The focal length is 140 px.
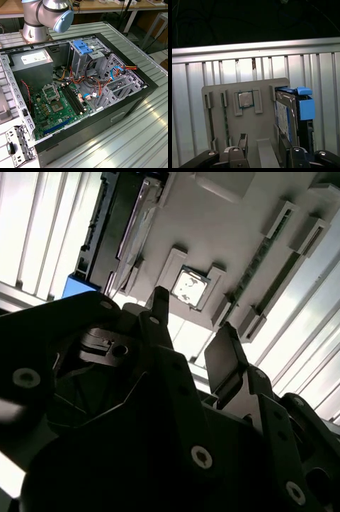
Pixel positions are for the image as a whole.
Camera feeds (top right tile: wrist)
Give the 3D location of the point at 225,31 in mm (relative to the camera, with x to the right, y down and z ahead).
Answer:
(-259, -433, 1155)

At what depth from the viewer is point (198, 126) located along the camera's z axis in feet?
1.09

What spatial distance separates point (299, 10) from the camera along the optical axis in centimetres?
118.2

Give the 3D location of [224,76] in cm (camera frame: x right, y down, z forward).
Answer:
(-7.6, -1.7, 33.4)

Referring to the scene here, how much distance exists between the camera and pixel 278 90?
28.9 cm

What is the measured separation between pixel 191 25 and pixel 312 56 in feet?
3.72

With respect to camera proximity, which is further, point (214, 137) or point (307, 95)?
point (214, 137)

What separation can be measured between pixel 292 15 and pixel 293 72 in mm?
1030

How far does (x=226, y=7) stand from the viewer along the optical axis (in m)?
1.15

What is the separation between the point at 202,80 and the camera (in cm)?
33.2

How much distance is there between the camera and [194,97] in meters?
0.33

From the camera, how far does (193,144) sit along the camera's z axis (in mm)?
333

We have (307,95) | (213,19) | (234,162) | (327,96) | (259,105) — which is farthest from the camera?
(213,19)

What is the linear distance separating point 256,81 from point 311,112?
0.17m

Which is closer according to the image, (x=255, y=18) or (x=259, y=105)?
(x=259, y=105)

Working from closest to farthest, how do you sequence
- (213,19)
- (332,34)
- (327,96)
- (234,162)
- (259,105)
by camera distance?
(234,162), (259,105), (327,96), (213,19), (332,34)

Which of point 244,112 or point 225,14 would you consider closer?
point 244,112

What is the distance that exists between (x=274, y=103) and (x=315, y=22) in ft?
3.76

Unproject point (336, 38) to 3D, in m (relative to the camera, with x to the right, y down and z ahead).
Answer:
(0.200, -0.114, 0.343)

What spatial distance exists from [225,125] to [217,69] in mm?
133

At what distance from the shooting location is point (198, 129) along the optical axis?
0.33m

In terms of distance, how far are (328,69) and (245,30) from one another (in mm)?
956

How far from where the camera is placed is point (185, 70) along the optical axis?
33.0 cm
